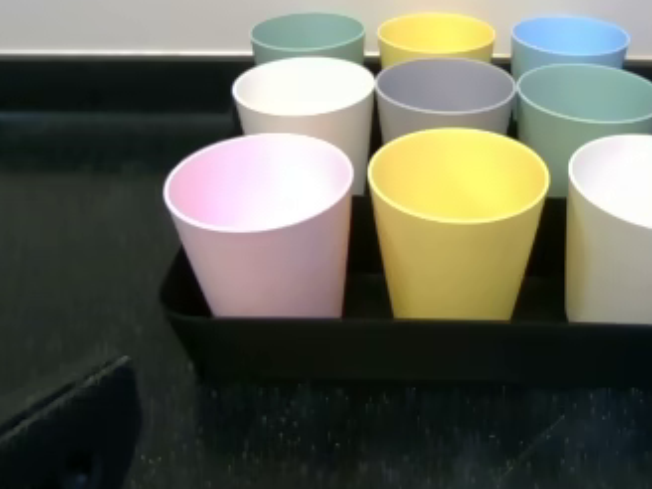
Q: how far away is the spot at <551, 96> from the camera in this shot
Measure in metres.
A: 0.344 metres
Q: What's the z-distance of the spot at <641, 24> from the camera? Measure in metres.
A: 0.431 metres
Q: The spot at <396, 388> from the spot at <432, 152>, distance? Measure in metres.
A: 0.108 metres
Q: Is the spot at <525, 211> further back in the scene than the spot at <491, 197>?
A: no
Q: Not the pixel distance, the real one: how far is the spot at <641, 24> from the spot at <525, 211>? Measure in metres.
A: 0.292 metres
